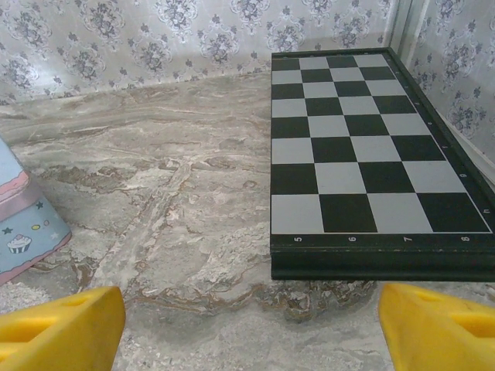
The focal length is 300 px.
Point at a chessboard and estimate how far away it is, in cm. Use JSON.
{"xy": [363, 154], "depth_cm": 28.7}
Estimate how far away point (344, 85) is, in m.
0.38
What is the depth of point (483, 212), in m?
0.23
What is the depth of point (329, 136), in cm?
31.1
